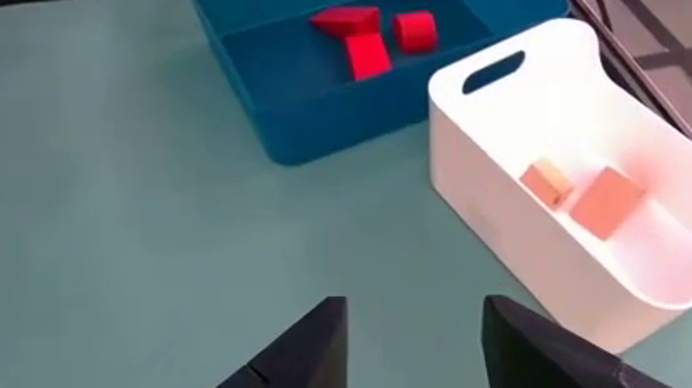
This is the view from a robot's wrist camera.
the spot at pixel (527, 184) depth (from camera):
36.8cm
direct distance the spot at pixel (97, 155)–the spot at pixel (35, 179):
4.4cm
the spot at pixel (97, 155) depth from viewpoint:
41.3cm
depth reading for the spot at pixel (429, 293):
33.7cm
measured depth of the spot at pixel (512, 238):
32.0cm
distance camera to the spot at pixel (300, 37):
49.4cm
